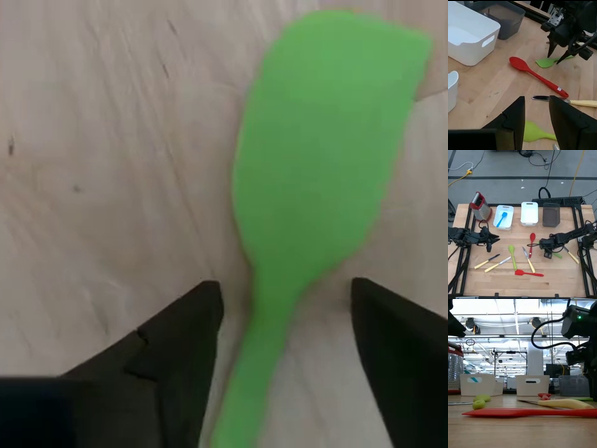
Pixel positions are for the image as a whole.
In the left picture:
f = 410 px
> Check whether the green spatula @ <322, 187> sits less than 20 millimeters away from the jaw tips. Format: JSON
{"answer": false}
